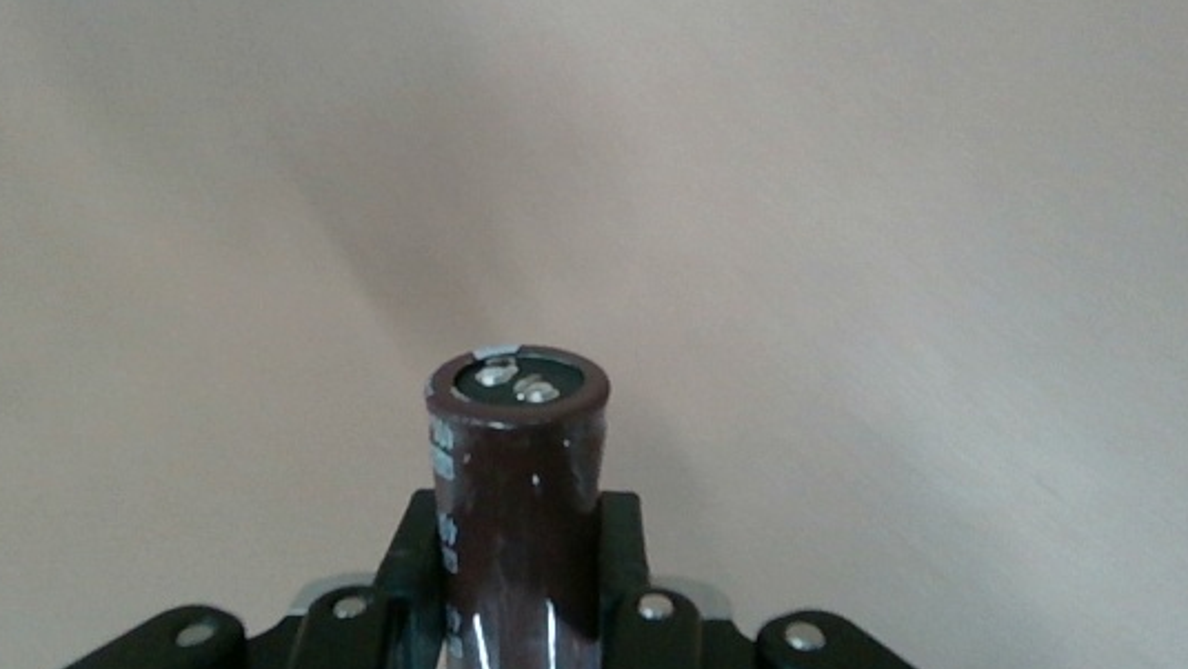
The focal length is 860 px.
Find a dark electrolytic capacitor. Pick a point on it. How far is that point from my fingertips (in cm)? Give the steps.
Where the fingertips would meet: pixel (523, 572), depth: about 16.4 cm
Dark electrolytic capacitor: pixel (518, 410), depth: about 13.4 cm
Forward = object depth - fingertip depth = 13.4 - 16.4 = -3.0 cm
Right of the fingertips: about 0.1 cm
Down from the fingertips: about -3.7 cm
Total distance = sqrt(forward^2 + right^2 + down^2) = sqrt((-3.0)^2 + 0.1^2 + (-3.7)^2) = 4.8 cm
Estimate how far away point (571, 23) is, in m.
0.225
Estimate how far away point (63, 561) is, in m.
0.272
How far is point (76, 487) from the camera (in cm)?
26.6
